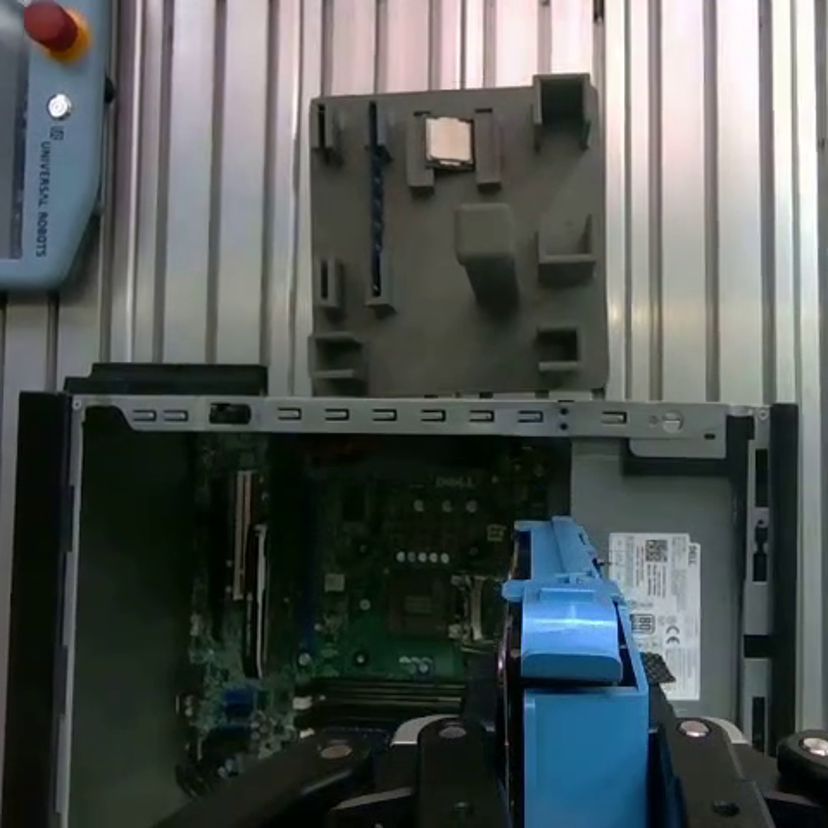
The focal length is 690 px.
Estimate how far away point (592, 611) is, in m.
0.132
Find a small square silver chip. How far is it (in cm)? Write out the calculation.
Pixel: (447, 144)
Opposite edges: (449, 118), (449, 169)
Size in the image = 169 - 118 = 51 px
Real size ~ 3.6 cm
Distance = focal length * real size / size in the image = 690 * 3.6 / 51 = 48.7 cm
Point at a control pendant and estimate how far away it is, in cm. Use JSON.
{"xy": [23, 157], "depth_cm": 46.9}
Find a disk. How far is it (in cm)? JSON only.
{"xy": [570, 663], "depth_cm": 12.0}
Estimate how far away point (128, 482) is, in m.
0.380
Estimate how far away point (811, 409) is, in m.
0.483
